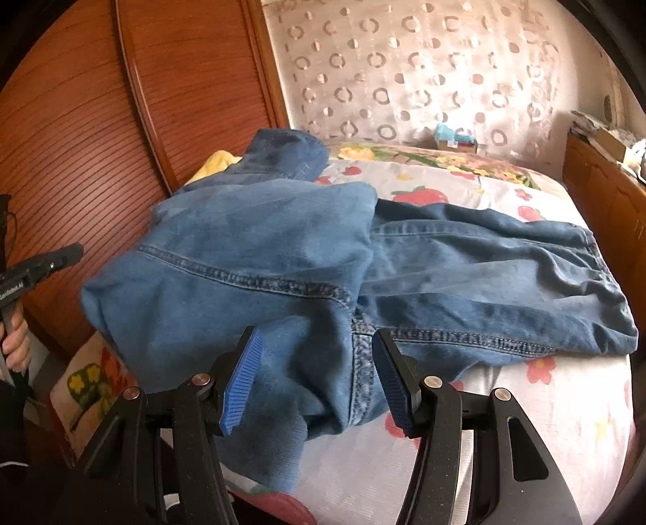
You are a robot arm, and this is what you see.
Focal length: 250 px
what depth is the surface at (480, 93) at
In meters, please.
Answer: About 1.176 m.
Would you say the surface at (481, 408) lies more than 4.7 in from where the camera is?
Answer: No.
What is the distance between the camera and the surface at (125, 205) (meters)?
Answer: About 0.648 m.
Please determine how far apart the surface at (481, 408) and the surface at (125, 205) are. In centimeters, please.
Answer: About 95.6 cm.
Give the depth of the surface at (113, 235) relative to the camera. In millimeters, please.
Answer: About 625 mm.
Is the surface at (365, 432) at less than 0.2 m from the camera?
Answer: Yes.
